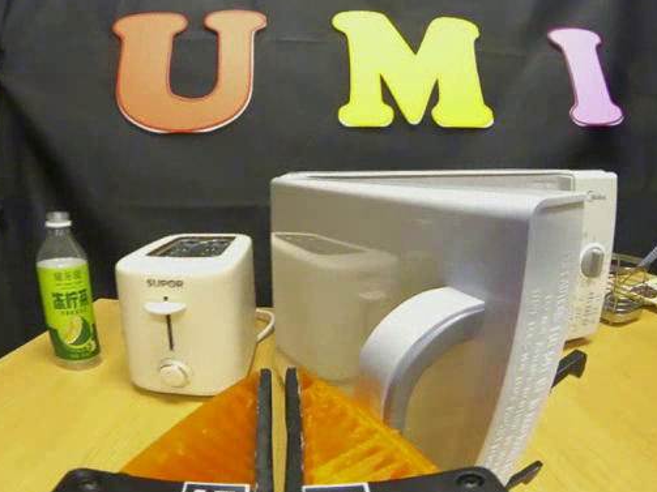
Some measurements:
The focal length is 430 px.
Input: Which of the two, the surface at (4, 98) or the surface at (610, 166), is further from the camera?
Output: the surface at (610, 166)
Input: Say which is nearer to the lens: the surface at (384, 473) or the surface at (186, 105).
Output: the surface at (384, 473)
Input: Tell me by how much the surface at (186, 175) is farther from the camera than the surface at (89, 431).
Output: 19.2 inches
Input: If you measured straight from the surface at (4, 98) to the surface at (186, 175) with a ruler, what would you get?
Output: 19.2 inches
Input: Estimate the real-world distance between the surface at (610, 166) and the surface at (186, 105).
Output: 41.8 inches
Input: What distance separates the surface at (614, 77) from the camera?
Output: 34.1 inches
